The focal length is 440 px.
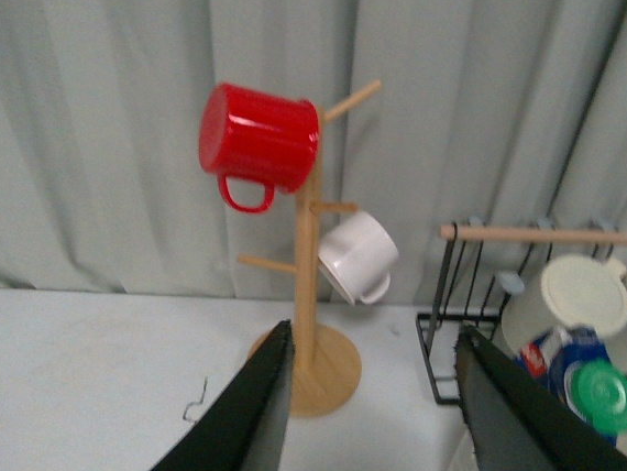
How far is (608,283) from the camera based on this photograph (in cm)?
37.1

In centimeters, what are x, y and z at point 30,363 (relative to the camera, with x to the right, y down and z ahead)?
(-31.6, 14.3, 49.6)

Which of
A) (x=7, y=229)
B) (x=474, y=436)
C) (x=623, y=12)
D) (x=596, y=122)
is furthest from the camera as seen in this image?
(x=7, y=229)

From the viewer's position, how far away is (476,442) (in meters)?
0.088

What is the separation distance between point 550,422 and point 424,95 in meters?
0.378

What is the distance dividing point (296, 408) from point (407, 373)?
13.6 centimetres

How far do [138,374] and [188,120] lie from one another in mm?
280

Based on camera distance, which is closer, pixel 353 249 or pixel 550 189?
pixel 353 249

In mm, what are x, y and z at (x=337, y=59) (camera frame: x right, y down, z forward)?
(22, -160, 398)

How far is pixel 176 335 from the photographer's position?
1.762ft

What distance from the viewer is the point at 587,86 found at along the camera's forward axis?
40.9cm

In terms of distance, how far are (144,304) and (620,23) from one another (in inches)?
23.79

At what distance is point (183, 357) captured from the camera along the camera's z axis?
0.509 metres

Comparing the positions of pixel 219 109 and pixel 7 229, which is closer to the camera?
pixel 219 109

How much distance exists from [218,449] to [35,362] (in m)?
0.537

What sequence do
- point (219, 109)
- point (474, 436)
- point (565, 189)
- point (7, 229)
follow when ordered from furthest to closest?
point (7, 229)
point (565, 189)
point (219, 109)
point (474, 436)

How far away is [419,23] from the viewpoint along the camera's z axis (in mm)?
364

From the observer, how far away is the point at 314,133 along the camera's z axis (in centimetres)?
32.0

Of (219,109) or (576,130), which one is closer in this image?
(219,109)

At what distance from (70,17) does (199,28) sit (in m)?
0.105

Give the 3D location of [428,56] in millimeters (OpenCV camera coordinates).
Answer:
(102, -159, 384)

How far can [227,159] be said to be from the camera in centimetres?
30.7

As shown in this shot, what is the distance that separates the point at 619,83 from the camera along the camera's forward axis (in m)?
0.385
